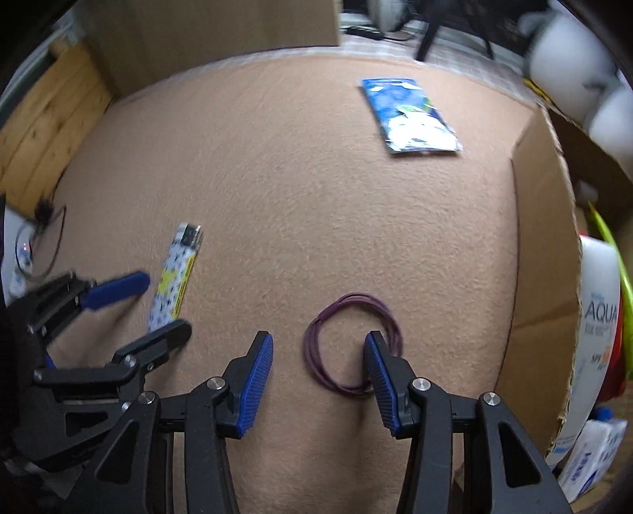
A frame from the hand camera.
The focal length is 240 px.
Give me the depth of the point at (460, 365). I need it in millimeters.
~116 mm
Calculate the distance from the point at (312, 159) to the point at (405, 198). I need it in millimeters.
~74 mm
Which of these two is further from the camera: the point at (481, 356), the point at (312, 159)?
the point at (312, 159)
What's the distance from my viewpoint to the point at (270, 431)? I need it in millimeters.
~121 mm
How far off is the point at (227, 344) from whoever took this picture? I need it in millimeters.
~139 mm
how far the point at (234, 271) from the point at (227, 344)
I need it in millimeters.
~47 mm
